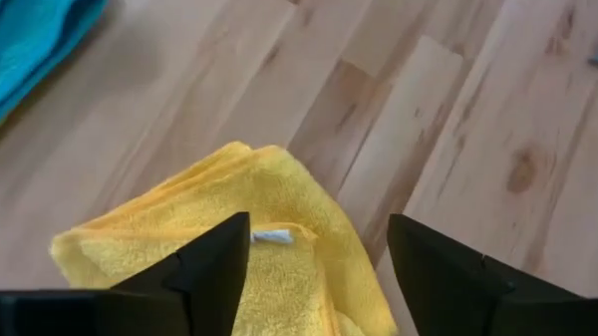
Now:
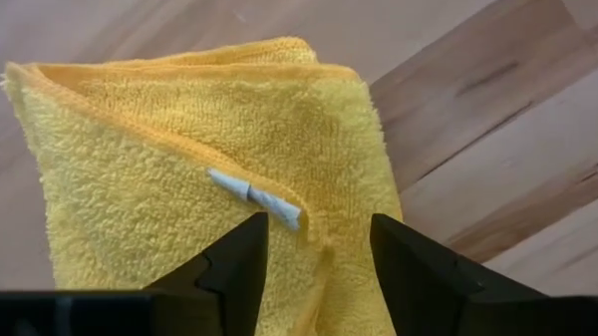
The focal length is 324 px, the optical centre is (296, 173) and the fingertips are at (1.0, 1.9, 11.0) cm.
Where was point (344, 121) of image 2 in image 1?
[284, 173]
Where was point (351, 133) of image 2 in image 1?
[291, 177]
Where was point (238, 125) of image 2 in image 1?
[221, 207]
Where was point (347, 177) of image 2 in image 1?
[301, 204]
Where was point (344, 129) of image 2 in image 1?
[286, 177]
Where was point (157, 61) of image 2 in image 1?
[149, 193]
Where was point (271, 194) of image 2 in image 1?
[269, 230]
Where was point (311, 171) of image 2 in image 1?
[279, 212]
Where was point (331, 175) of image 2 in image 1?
[292, 208]
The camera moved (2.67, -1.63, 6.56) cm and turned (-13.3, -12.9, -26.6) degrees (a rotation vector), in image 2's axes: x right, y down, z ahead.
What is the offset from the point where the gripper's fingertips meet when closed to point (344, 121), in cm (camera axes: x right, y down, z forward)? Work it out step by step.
In image 1: (284, 173)
Lens distortion: small
With the camera's turn undone = (284, 173) rotated by (13.3, 12.9, 26.6) degrees = (375, 110)
Disparity in x = 375 - 344 = 31 px
Pixels from centre = 375 - 296 = 79 px
Depth = (focal length * move right - pixels from centre * move ahead) / disparity = (324 * 2.67 - 79 * 6.56) / 31 = (865.08 - 518.24) / 31 = 346.84 / 31 = 11.2 cm
Right of the camera = (x - centre x) * depth / focal length = (344 - 296) * 11.2 / 324 = 1.7 cm
Down from the camera = (y - centre y) * depth / focal length = (121 - 173) * 11.2 / 324 = -1.8 cm
From the fingertips = (right, down, depth) - fingertips = (1.7, -1.8, 11.2) - (1.0, 1.9, 11.0) = (0.7, -3.7, 0.2) cm
Is that point where the fingertips would close? no
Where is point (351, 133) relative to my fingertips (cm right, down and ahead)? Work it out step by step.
In image 1: (291, 177)
Lens distortion: small
With the camera's turn undone = (291, 177) rotated by (13.3, 12.9, 26.6) degrees = (380, 117)
Disparity in x = 380 - 351 = 29 px
Pixels from centre = 380 - 296 = 84 px
Depth = (focal length * move right - pixels from centre * move ahead) / disparity = (324 * 2.67 - 84 * 6.56) / 29 = (865.08 - 551.04) / 29 = 314.04 / 29 = 10.8 cm
Right of the camera = (x - centre x) * depth / focal length = (351 - 296) * 10.8 / 324 = 1.8 cm
Down from the camera = (y - centre y) * depth / focal length = (133 - 173) * 10.8 / 324 = -1.3 cm
From the fingertips = (right, down, depth) - fingertips = (1.8, -1.3, 10.8) - (1.0, 1.9, 11.0) = (0.8, -3.2, -0.2) cm
Is that point where the fingertips would close? no
